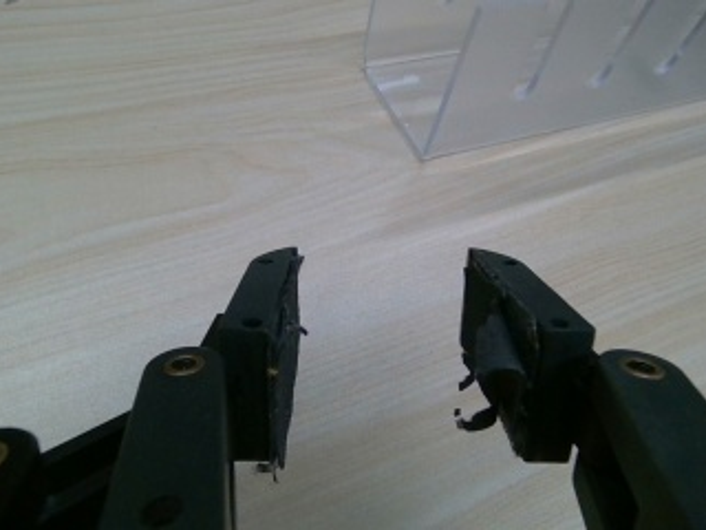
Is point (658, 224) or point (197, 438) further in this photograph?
point (658, 224)

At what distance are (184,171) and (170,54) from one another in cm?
7.3

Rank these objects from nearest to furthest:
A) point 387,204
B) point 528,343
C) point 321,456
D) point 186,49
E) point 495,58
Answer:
point 528,343
point 321,456
point 495,58
point 387,204
point 186,49

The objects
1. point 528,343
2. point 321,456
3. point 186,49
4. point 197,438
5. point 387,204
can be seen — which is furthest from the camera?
point 186,49

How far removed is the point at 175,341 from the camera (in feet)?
0.49

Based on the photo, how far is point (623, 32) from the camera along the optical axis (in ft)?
0.60

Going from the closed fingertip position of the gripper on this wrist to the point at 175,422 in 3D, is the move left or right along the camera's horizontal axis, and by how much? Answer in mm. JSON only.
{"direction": "left", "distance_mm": 29}

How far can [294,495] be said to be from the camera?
0.428 feet

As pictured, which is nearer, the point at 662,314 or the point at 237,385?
the point at 237,385

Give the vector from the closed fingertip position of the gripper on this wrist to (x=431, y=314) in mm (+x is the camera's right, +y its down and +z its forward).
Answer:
(20, 10, 53)

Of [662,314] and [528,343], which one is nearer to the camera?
[528,343]

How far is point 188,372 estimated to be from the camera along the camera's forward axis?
0.07 m

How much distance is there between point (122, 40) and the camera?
8.62 inches

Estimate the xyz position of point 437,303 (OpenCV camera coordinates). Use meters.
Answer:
(0.030, 0.014, 0.169)

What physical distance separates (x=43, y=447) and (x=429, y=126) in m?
0.18

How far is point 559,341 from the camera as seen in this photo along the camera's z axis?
0.07 meters

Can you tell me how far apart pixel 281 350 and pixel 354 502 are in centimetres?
7.4

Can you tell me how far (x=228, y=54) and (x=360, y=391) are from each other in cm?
17.0

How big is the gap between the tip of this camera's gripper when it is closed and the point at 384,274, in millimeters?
59

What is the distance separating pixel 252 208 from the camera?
0.18 metres

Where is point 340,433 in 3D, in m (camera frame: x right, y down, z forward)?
(-0.004, 0.050, 0.141)

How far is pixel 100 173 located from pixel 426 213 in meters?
0.13

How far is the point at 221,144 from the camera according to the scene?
0.19m

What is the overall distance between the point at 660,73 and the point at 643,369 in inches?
7.97

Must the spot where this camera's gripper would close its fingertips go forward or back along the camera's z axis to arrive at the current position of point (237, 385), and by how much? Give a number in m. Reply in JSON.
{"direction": "back", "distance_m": 0.039}

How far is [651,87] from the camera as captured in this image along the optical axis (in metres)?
0.22

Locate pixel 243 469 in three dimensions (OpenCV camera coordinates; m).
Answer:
(-0.030, 0.057, 0.132)
